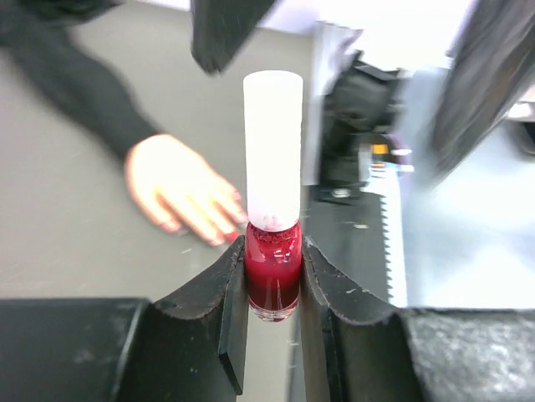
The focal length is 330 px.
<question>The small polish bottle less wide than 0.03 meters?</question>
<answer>yes</answer>
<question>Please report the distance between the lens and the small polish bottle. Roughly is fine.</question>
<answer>0.08 meters</answer>
